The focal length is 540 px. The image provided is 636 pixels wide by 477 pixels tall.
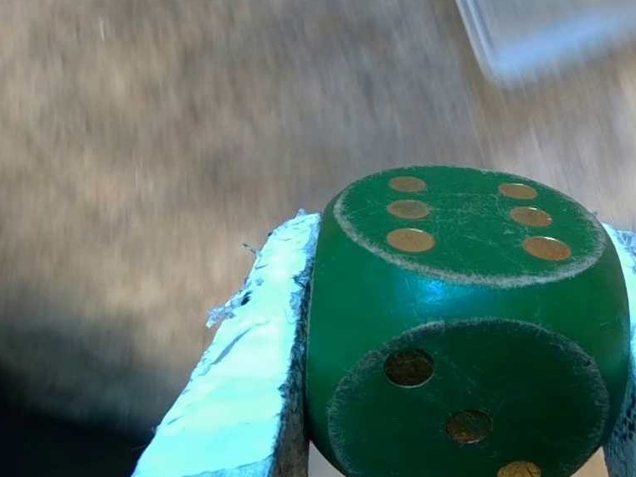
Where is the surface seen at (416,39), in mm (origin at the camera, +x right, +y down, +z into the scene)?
(51, -102, 278)

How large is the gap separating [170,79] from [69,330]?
238 millimetres

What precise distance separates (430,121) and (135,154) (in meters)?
0.178

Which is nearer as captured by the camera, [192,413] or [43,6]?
[192,413]

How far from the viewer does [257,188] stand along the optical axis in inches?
13.68

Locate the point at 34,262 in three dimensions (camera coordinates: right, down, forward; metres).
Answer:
(-0.196, 0.017, 0.415)

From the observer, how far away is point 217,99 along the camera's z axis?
31.8 centimetres

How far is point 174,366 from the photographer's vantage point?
1.508 feet

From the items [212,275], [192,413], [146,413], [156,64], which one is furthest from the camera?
[146,413]

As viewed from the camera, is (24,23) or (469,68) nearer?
(469,68)

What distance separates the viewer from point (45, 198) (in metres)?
0.380

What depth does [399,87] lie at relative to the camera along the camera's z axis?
0.293 metres

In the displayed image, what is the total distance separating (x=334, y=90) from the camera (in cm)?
30.2

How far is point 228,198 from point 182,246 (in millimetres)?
54

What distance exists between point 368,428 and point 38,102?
325 mm

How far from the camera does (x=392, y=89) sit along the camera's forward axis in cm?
29.5

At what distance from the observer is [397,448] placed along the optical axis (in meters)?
0.081

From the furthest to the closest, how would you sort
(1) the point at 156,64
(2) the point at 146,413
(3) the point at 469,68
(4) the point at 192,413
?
(2) the point at 146,413
(1) the point at 156,64
(3) the point at 469,68
(4) the point at 192,413

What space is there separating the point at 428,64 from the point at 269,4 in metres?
0.084

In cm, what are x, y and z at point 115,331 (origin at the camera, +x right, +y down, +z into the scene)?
(-15.4, 7.3, 44.5)

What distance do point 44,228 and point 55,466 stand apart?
180mm

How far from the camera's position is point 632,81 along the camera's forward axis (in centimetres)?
26.6
